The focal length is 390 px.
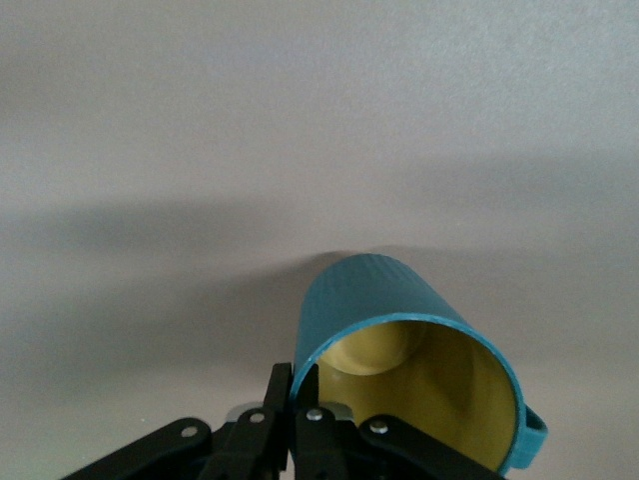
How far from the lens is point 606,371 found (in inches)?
10.66

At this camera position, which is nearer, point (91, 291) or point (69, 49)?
point (69, 49)

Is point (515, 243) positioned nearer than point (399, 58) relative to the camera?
No

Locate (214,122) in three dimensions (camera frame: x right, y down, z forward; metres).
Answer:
(-0.063, -0.069, 0.225)

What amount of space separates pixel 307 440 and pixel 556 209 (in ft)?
0.711

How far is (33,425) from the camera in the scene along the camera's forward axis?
0.936ft

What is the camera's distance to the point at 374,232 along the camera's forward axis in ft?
0.796

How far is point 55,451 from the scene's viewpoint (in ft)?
0.947

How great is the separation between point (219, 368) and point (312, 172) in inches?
5.88

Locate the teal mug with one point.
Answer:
(400, 339)

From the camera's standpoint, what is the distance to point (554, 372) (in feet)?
0.888

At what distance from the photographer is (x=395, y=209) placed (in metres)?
0.239

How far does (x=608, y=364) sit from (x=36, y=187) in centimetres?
39.4

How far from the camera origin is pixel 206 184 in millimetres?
235

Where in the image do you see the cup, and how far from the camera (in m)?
(408, 361), 0.220 m

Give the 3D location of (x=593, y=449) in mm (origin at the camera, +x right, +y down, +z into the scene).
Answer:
(204, 156, 288)

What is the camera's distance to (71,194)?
0.763 feet

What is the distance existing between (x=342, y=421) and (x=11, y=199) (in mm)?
244
